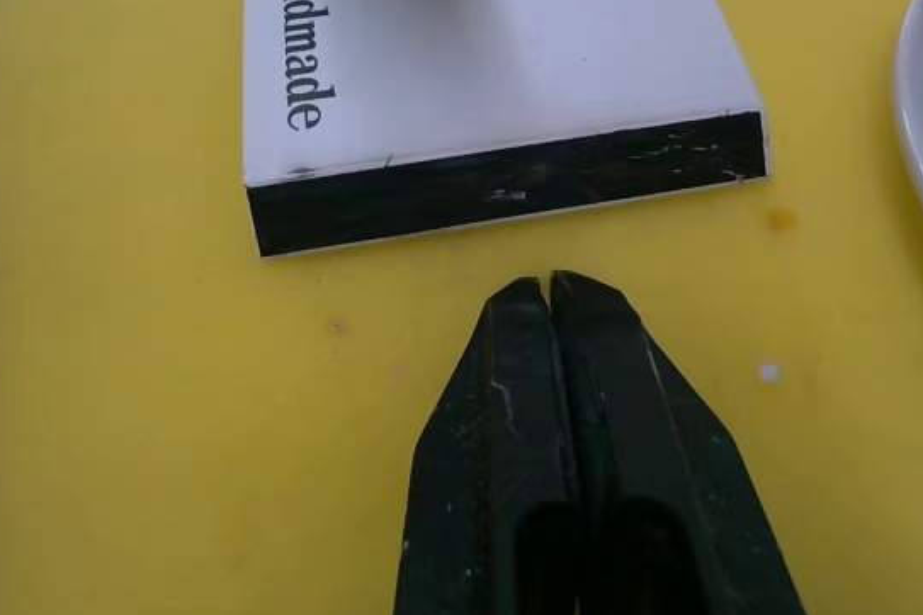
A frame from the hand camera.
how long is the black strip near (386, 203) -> It's about 82mm long.
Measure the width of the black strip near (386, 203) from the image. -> I'd put it at 11mm.
